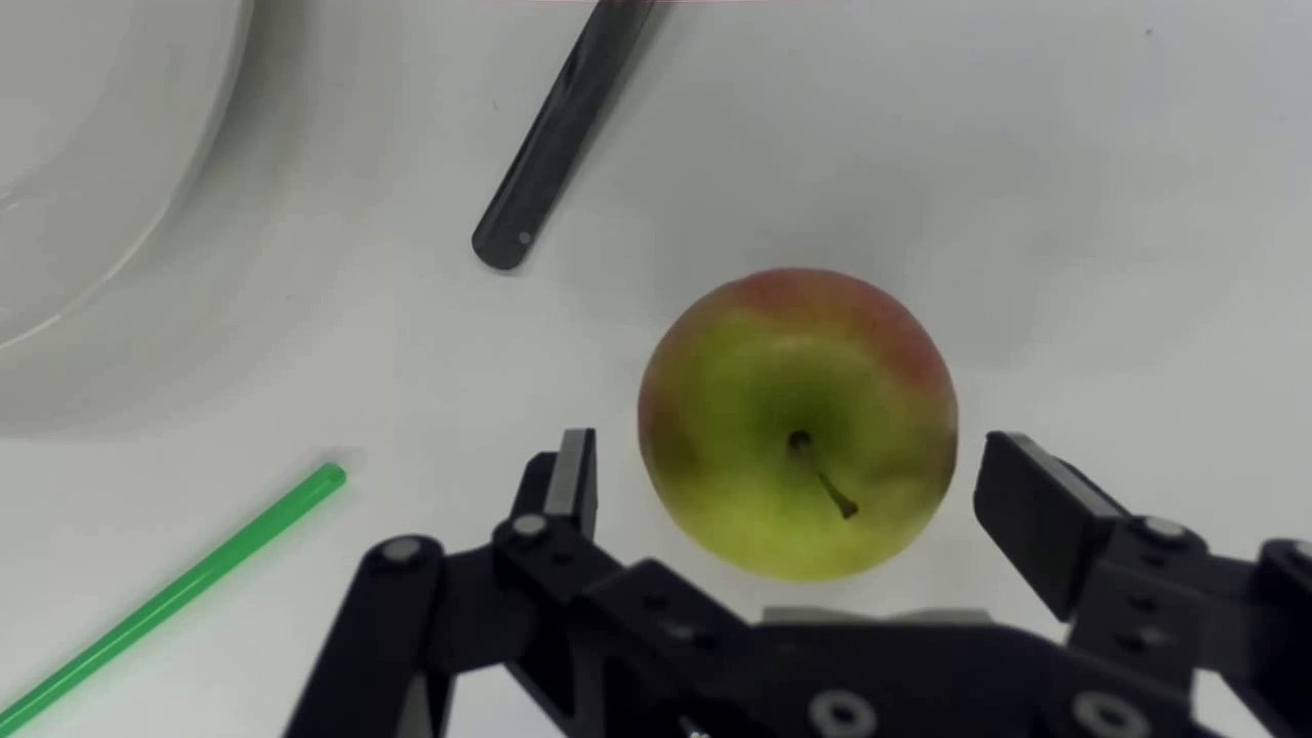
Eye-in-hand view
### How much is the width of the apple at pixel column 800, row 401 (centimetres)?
6.4 cm

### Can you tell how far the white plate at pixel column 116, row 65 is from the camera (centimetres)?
19.4 cm

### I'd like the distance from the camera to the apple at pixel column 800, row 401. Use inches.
5.2 in

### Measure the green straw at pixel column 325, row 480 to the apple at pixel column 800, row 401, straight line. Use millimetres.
149 mm

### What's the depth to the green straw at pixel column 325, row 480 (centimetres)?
20.9 cm

